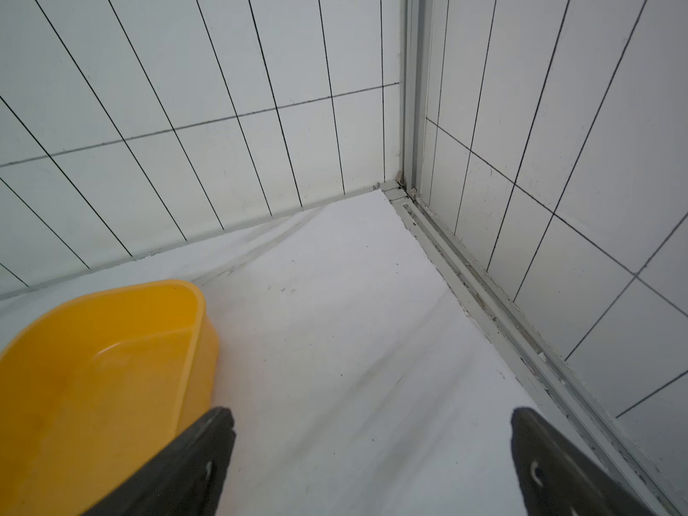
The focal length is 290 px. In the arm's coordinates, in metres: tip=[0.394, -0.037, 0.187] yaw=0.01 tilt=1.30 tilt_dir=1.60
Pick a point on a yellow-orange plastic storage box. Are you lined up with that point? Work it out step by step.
Yellow-orange plastic storage box: at (97, 385)
Going straight down, the gripper lands: below the picture
Gap right in the picture ≈ -0.285 m
Gap up in the picture ≈ 0.092 m
Picture right, in the arm's axes = (cos(yaw), sin(yaw)) = (cos(0.01), sin(0.01)) = (1.000, 0.010)
Picture up, in the arm's axes = (-sin(yaw), cos(yaw)) = (-0.010, 1.000)
Move = gap right * picture right + gap up * picture up = -0.285 * (1.000, 0.010) + 0.092 * (-0.010, 1.000) = (-0.286, 0.089) m
Goal = tip + move = (0.394, -0.037) + (-0.286, 0.089) = (0.108, 0.052) m
Length of the move = sqrt((-0.286)^2 + 0.089^2) = 0.300 m
Lined up (within 0.02 m)? 0.300 >= 0.02, so no
